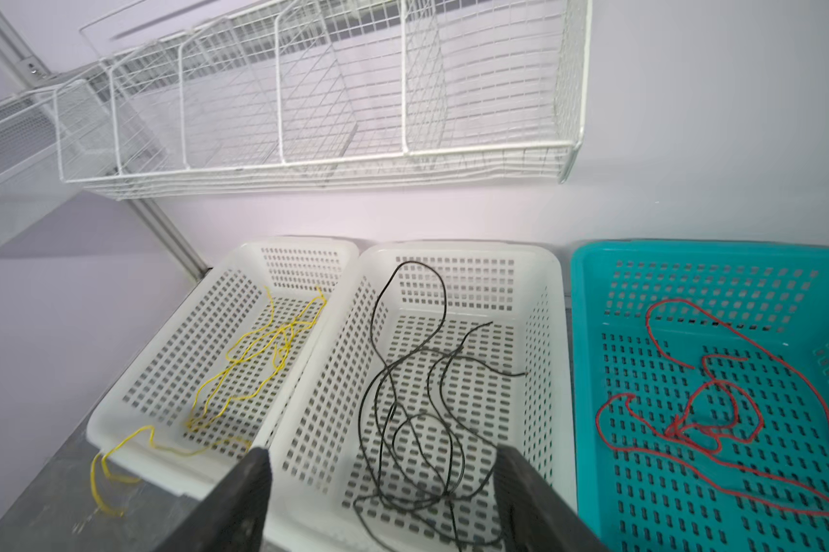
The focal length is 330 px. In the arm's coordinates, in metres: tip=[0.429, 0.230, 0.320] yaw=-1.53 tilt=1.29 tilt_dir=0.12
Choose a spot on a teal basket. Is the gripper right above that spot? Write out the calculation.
Teal basket: pixel (666, 246)
Going straight down, the gripper lands: below the picture
Gap right in the picture ≈ 0.275 m
Gap up in the picture ≈ 0.244 m
Picture right, in the arm's axes = (cos(yaw), sin(yaw)) = (cos(-1.53), sin(-1.53)) = (0.041, -0.999)
Picture up, in the arm's axes = (-sin(yaw), cos(yaw)) = (0.999, 0.041)
Move = gap right × picture right + gap up × picture up = 0.275 × (0.041, -0.999) + 0.244 × (0.999, 0.041) = (0.255, -0.265) m
Target = tip + move = (0.429, 0.230) + (0.255, -0.265) = (0.684, -0.035) m
Distance to move = √(0.255² + (-0.265)²) = 0.368 m
Lined up (within 0.02 m)? 0.368 ≥ 0.02, so no
